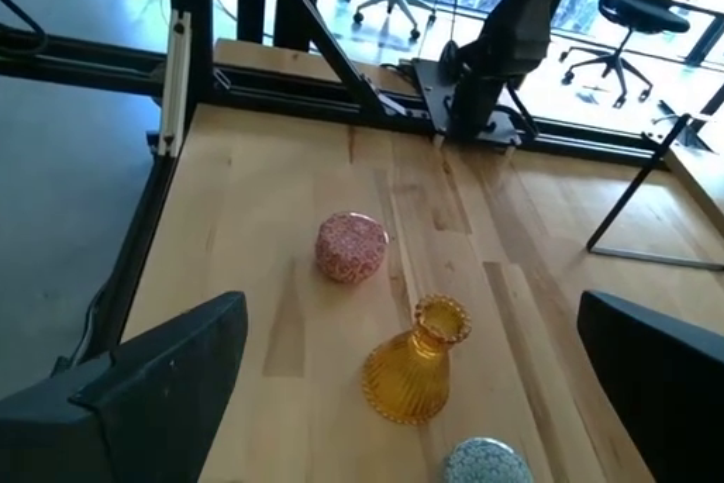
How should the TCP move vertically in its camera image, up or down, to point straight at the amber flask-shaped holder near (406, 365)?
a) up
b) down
b)
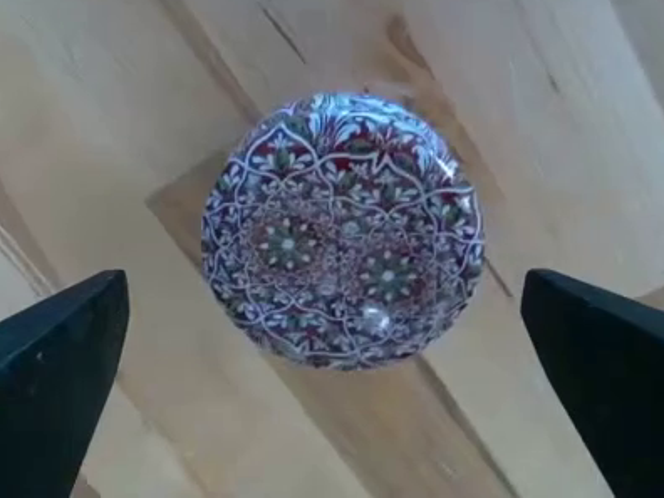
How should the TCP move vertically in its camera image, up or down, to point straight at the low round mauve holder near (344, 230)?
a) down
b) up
b)
